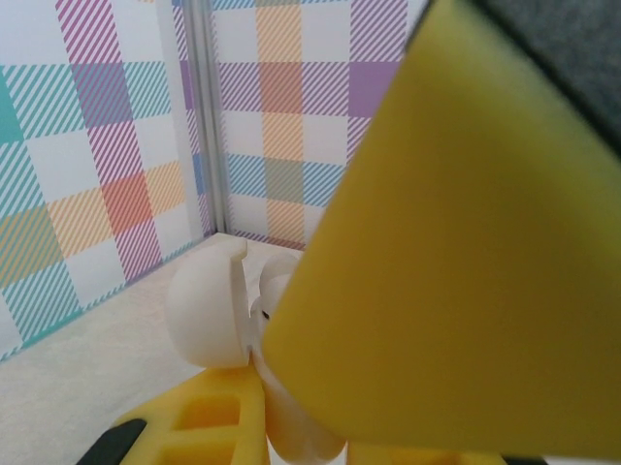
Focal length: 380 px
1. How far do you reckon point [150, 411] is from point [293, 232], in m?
Roughly 0.748 m.
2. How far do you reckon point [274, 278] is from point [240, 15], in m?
Roughly 0.729 m.
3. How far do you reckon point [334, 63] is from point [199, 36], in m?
Roughly 0.261 m.
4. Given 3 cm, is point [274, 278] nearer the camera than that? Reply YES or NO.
NO.
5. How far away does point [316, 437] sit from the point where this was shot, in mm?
Roughly 75 mm.
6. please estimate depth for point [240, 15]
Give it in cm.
Roughly 67.5 cm.
